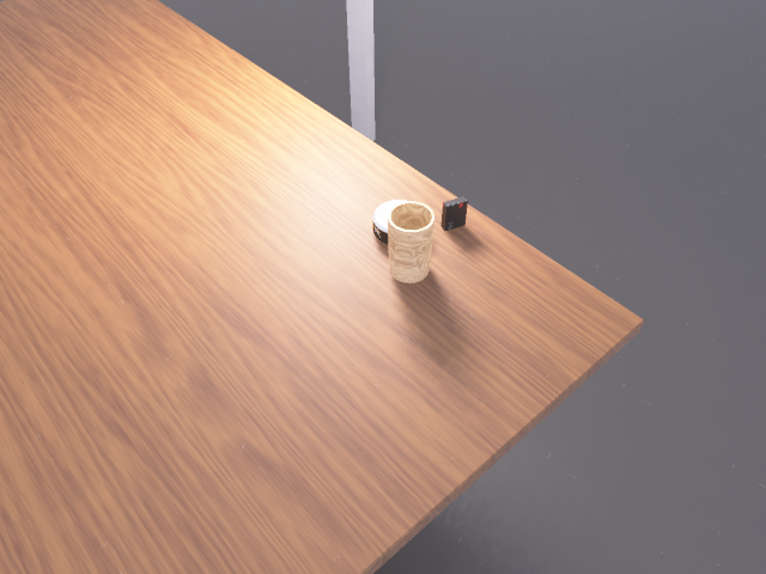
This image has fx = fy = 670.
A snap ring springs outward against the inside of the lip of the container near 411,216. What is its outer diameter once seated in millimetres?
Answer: roughly 60 mm
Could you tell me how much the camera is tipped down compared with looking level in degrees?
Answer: roughly 47°
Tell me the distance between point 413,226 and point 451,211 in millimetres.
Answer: roughly 91 mm
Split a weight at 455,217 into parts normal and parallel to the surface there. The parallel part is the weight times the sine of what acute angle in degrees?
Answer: roughly 90°
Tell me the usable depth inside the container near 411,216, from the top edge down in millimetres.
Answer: roughly 106 mm
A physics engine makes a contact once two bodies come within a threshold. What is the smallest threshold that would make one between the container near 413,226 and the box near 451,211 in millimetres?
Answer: roughly 72 mm
